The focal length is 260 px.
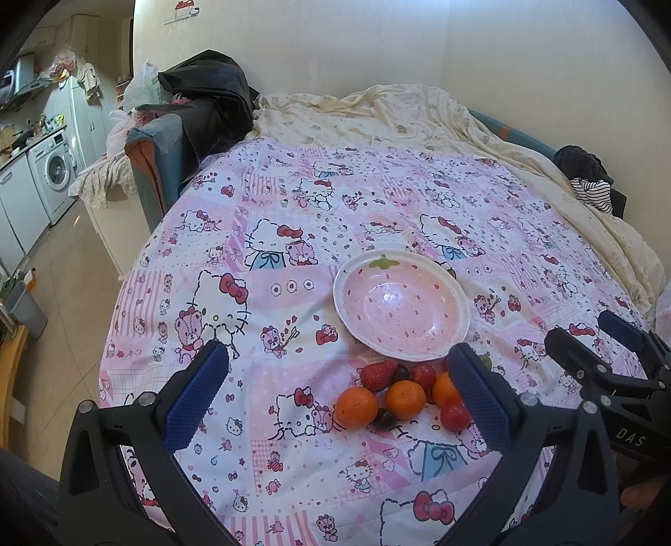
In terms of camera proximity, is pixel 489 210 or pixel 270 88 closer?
pixel 489 210

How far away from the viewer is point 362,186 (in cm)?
58.7

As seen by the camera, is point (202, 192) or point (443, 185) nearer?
point (202, 192)

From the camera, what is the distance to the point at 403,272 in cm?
40.7

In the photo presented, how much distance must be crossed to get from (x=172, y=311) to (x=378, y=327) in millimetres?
271

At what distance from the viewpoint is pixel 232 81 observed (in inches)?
35.23

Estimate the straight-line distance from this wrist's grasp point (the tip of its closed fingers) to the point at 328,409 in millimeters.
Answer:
152

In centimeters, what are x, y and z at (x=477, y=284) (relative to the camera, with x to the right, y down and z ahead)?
(23.1, 2.6, 37.9)

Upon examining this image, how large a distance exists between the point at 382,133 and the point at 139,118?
39.10 inches

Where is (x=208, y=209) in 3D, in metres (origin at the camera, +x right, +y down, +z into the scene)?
(-0.230, -0.106, 0.411)

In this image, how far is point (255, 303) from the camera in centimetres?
32.1

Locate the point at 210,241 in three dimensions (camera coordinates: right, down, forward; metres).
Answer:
(-0.196, -0.043, 0.365)

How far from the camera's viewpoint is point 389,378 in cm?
25.3

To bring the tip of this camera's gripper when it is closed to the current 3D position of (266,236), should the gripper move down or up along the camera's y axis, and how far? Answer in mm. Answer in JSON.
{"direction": "up", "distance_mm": 91}

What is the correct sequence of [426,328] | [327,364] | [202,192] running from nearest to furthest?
1. [327,364]
2. [426,328]
3. [202,192]

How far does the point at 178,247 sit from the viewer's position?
1.111 ft

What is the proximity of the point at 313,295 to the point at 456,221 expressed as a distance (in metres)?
0.365

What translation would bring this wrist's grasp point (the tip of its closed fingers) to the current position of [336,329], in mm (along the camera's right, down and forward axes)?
(0, 38, 177)

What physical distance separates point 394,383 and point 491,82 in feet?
5.574

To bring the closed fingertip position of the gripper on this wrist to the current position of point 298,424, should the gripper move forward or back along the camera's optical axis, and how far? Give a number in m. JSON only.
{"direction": "forward", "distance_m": 0.088}

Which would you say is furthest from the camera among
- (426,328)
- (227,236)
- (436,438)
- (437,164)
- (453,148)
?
(453,148)

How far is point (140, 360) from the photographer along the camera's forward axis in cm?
22.4

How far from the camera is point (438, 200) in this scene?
1.883 feet

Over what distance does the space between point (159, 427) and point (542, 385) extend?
1.308 ft

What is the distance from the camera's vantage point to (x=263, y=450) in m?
0.193

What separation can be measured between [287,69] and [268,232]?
1404 millimetres

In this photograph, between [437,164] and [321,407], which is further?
[437,164]
